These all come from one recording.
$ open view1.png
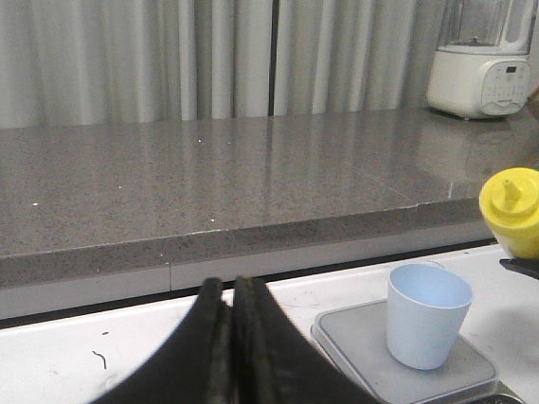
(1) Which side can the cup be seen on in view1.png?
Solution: Right.
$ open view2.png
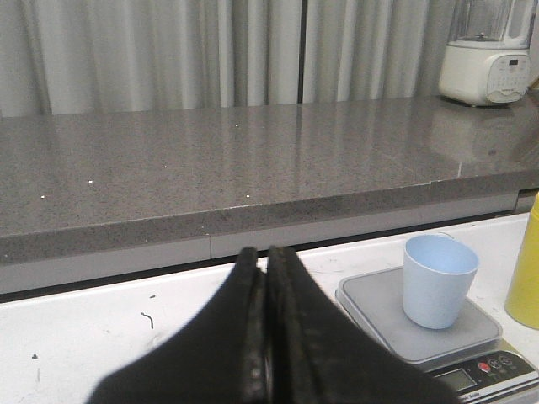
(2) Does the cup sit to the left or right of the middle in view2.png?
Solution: Right.
